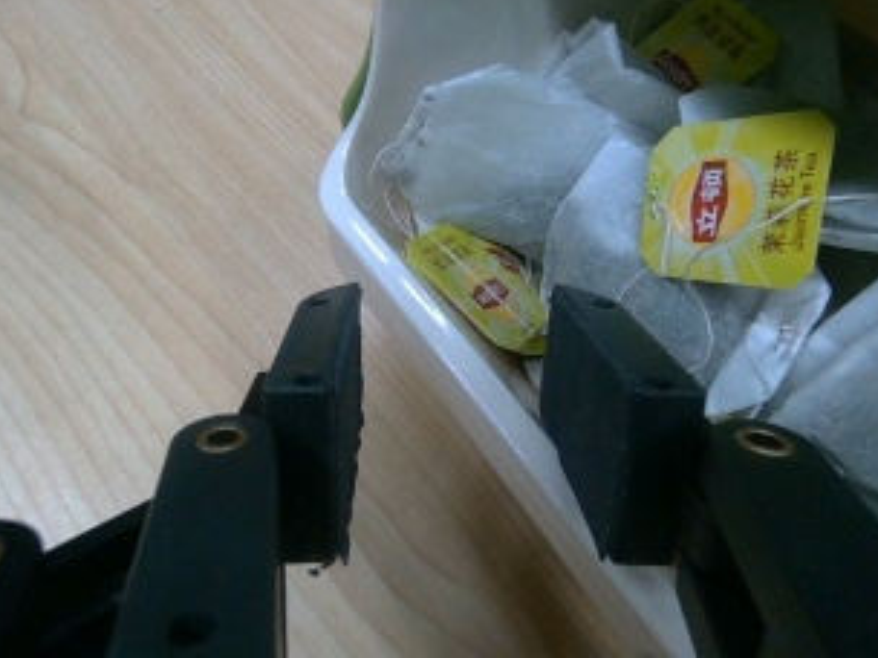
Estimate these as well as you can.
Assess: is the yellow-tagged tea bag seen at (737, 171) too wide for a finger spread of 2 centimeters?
Yes
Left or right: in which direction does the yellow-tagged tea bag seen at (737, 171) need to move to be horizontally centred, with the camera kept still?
Left
